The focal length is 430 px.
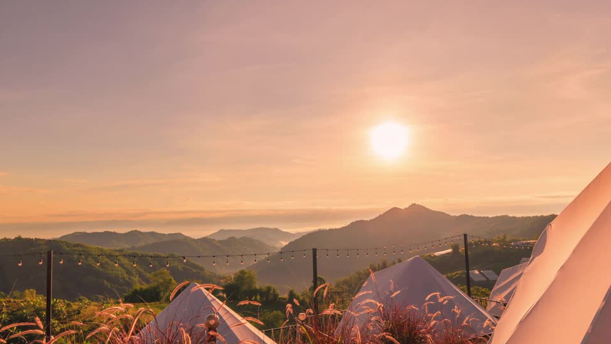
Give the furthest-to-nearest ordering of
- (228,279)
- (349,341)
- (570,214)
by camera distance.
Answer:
(349,341), (228,279), (570,214)

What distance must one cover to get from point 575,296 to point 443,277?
9.43 meters

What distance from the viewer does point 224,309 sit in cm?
698

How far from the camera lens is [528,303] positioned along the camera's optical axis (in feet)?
10.6

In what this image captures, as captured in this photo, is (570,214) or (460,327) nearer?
(570,214)

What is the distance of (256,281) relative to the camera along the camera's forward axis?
174 ft

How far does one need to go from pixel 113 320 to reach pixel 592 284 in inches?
139

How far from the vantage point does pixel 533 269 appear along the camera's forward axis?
380cm

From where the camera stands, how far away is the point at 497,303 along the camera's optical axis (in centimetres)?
1475

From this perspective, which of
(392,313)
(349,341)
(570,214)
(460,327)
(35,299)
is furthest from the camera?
(35,299)

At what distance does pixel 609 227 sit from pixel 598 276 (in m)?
0.36

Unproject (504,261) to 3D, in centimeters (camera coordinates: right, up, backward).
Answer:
(3632, -1625, -7792)

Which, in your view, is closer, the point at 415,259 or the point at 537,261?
the point at 537,261

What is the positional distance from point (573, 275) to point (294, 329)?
15.0 feet

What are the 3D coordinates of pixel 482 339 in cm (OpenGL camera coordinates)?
(325, -305, -791)

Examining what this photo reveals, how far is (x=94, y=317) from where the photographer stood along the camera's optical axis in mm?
3835

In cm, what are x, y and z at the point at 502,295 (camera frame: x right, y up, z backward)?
(644, -400, -1401)

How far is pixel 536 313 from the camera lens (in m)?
2.63

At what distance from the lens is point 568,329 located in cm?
232

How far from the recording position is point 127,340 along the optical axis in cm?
353

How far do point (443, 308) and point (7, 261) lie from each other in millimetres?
87994

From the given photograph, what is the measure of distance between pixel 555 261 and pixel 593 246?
0.73m

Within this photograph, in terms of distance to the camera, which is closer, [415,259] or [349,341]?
[349,341]
